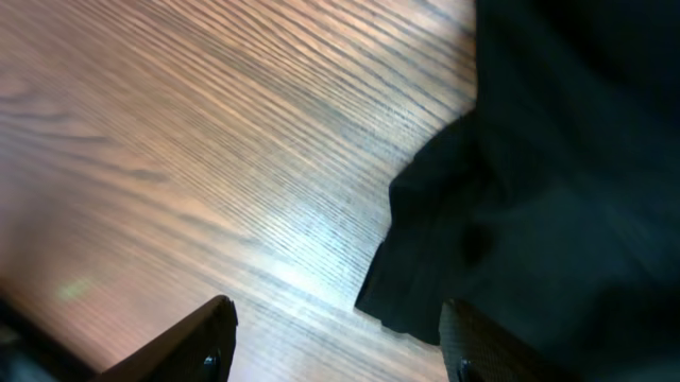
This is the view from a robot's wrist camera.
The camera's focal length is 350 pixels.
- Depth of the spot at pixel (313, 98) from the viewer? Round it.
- 17 cm
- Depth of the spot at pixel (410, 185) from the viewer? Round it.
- 17 cm
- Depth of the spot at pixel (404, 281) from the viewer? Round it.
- 18 cm
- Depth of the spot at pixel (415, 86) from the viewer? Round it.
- 16 cm
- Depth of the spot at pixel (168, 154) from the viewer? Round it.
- 21 cm
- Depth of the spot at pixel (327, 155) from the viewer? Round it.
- 18 cm
